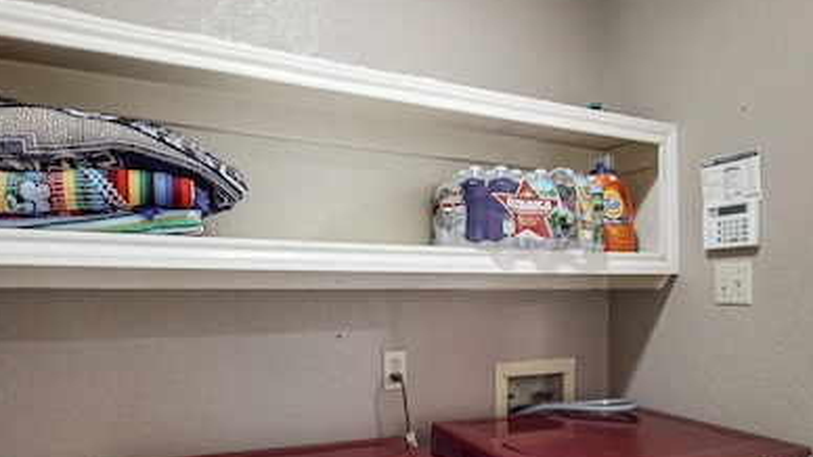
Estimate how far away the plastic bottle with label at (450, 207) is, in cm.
122.4
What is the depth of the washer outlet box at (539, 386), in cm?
153.0
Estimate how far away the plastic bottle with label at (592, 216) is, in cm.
129.7
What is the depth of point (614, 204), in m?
1.37
